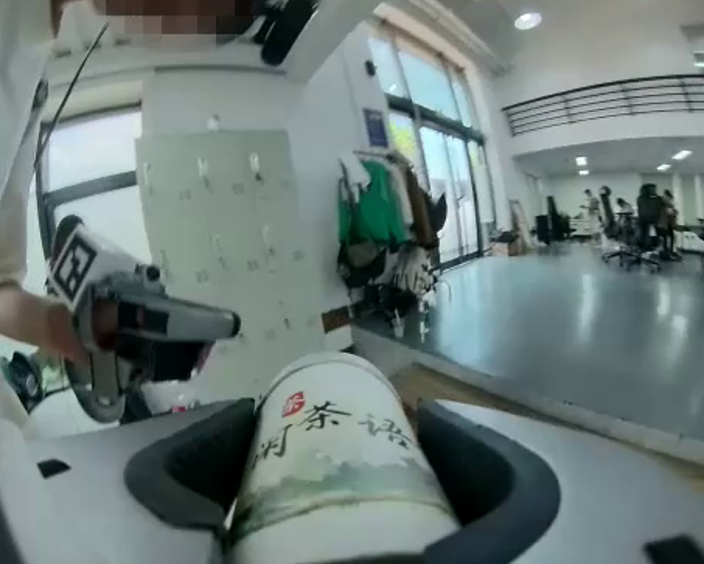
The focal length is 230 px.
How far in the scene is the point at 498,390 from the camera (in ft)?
3.54

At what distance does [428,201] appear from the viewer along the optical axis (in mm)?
2294

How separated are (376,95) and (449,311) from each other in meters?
2.48

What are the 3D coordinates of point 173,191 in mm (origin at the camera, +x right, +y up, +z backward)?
(-906, 474, -969)

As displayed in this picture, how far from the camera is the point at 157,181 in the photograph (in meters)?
0.91

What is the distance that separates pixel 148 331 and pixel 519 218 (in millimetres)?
6511

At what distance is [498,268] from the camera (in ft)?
11.30

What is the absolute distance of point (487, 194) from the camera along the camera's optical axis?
4568 millimetres

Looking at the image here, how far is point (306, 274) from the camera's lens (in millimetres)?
1486

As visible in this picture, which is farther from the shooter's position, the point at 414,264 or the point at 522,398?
the point at 414,264

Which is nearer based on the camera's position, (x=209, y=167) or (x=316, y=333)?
(x=209, y=167)

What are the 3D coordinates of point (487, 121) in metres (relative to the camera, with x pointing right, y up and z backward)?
(3.014, 3.512, -4.268)

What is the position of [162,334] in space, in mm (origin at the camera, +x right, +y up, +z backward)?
(-156, -43, -156)

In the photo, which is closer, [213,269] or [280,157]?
[213,269]

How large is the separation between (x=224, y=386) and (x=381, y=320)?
1390 millimetres

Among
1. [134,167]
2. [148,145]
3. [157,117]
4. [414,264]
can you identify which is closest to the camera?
[148,145]

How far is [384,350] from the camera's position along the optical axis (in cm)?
180.6

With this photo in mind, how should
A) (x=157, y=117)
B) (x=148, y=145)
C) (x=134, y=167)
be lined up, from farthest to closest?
1. (x=134, y=167)
2. (x=157, y=117)
3. (x=148, y=145)

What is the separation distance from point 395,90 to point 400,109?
1.008ft

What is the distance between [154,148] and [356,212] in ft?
4.96

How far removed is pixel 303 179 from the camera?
1870mm

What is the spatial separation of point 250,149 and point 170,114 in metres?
0.82

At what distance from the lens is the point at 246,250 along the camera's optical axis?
4.068 ft
